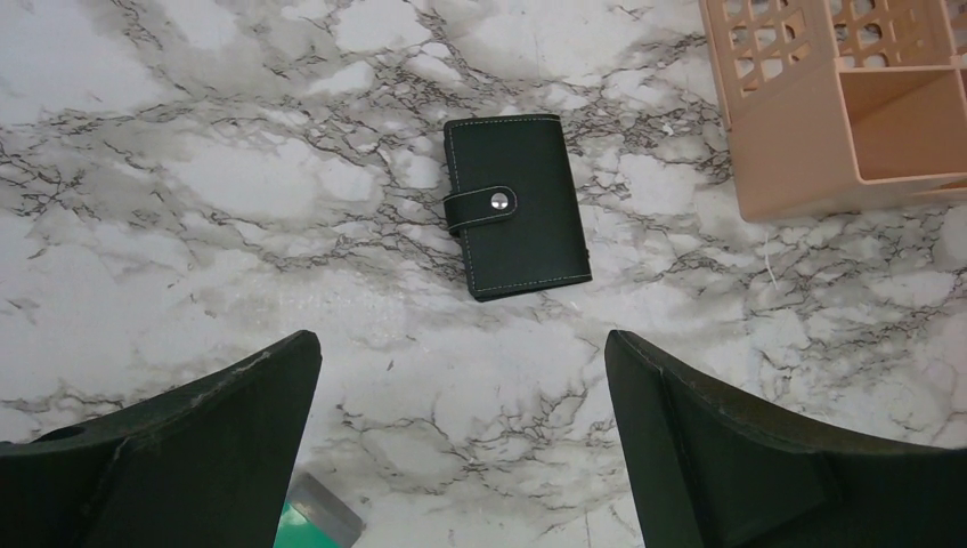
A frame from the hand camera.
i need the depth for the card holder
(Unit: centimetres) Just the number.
28.4
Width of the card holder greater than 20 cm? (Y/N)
N
